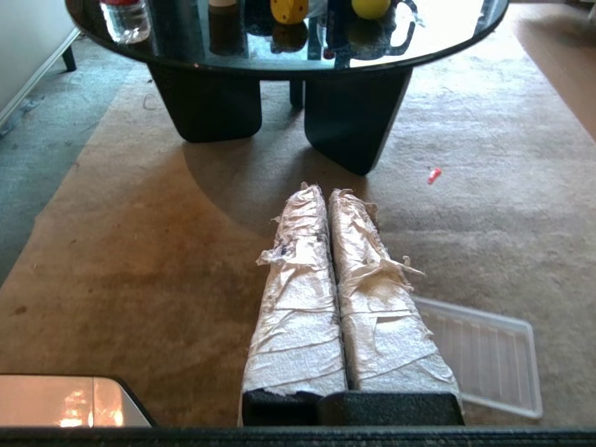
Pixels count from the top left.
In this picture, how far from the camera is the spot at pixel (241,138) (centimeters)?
119.5 cm
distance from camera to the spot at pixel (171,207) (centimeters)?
100.7 cm
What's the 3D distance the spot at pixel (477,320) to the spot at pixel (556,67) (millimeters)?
1236 mm
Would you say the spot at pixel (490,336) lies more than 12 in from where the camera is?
yes
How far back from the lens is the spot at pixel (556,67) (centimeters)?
152.5 cm
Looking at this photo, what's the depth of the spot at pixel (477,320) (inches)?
31.6 in
